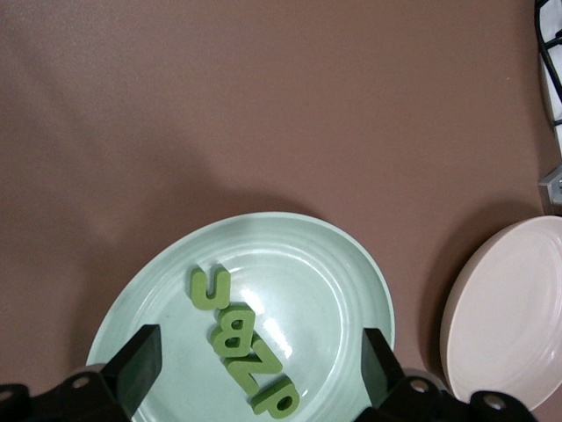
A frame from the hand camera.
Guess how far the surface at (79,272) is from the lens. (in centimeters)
The surface at (79,272) appears at a camera distance of 18.5 centimeters.

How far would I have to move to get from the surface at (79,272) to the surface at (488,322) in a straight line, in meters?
The Euclidean distance from the surface at (79,272) to the surface at (488,322) measures 0.344 meters.

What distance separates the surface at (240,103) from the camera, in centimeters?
Looking through the camera, the surface at (240,103) is about 20.6 centimeters away.

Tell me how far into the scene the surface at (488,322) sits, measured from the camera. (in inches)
The camera sees the surface at (488,322) at a depth of 12.7 inches.

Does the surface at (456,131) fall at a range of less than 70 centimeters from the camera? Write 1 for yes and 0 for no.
1

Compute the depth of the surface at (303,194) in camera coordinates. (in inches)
From where the picture was taken, the surface at (303,194) is about 9.1 inches away.

